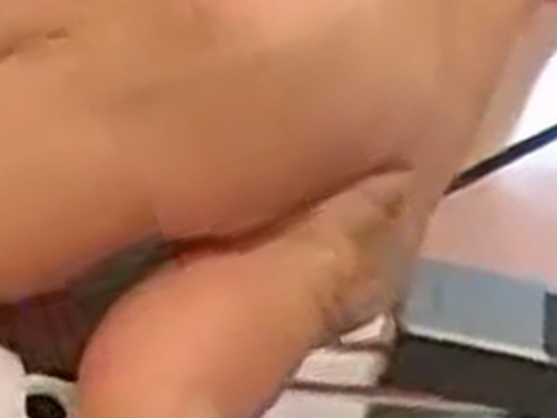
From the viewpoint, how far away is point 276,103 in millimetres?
160

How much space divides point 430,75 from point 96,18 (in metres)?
0.044

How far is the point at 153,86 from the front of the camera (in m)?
0.156

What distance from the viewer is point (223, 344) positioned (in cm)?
16.0

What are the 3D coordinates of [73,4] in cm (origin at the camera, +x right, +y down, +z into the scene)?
(-2.3, -2.3, 16.3)

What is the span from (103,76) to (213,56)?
0.012 meters

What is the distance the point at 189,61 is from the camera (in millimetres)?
157

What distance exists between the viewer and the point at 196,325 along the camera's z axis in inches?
6.29

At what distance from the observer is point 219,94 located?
15.6 centimetres

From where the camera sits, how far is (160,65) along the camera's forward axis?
157mm

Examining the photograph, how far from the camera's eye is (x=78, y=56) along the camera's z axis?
159 mm

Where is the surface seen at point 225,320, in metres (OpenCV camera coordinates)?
(-0.006, 0.012, 0.162)

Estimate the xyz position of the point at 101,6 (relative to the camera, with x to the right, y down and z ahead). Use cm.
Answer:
(-2.0, -2.2, 16.1)

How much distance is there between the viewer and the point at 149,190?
0.156 meters
